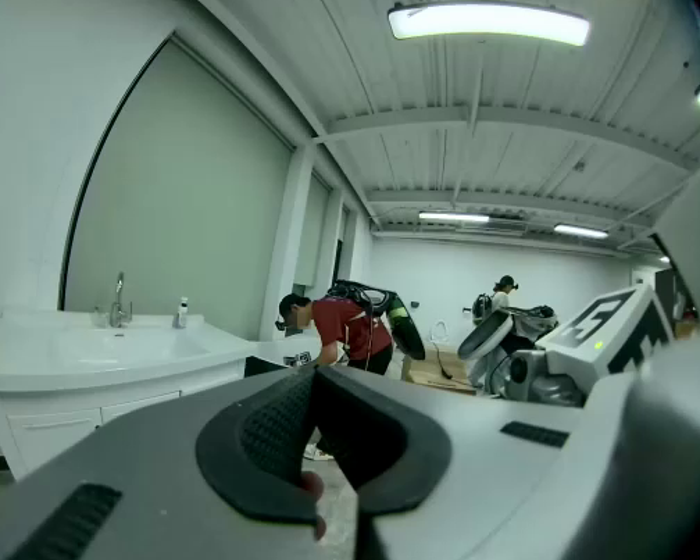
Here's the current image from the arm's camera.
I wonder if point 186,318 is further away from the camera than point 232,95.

No

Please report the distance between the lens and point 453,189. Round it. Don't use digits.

Three hundred five centimetres

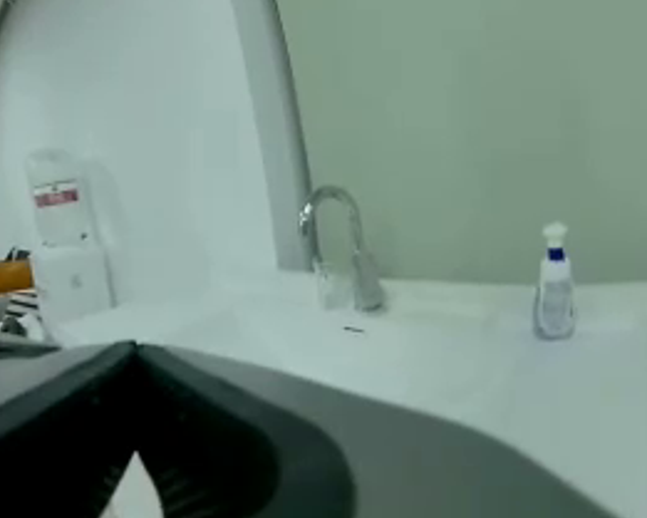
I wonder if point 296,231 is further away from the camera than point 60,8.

No

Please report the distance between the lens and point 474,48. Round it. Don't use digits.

Seventy-four centimetres

